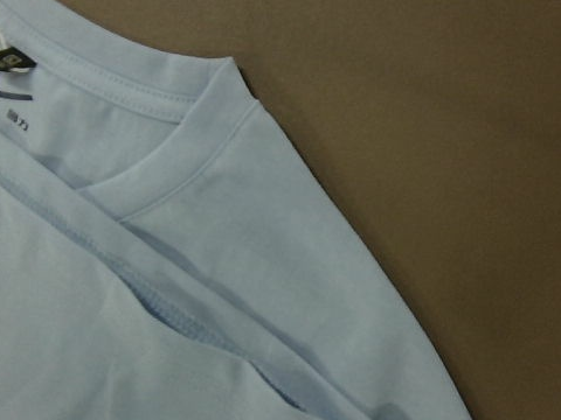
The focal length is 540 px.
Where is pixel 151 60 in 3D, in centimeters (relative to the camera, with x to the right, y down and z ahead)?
(-4.9, -5.8, 20.6)

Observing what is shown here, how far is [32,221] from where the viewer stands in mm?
220

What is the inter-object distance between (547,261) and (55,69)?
19.4cm

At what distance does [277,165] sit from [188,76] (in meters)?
0.048

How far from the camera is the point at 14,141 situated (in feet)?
0.727

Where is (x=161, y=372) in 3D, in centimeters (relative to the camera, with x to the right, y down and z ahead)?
(-4.5, 6.2, 20.5)

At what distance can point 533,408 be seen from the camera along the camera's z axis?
6.80 inches

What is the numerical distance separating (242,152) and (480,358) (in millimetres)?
107

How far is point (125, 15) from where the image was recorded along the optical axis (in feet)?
0.683

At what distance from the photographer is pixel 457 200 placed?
0.178 meters

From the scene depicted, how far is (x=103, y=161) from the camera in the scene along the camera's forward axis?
0.212m

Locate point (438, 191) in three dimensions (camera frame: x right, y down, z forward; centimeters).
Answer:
(5.2, -0.6, 17.9)

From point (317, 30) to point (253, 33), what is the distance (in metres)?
0.024

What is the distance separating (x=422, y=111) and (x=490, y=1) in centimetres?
4.0

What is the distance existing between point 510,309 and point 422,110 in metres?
0.071

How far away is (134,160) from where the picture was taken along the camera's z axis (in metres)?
0.208

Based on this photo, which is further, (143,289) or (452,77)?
(143,289)

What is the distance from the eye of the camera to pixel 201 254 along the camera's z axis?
0.201 meters

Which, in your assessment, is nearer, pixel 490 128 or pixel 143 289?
pixel 490 128

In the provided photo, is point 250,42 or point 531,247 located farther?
point 250,42

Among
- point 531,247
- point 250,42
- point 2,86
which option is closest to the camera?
point 531,247

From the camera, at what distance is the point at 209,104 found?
19.7 centimetres

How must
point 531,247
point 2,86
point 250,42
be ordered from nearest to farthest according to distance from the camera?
point 531,247 < point 250,42 < point 2,86
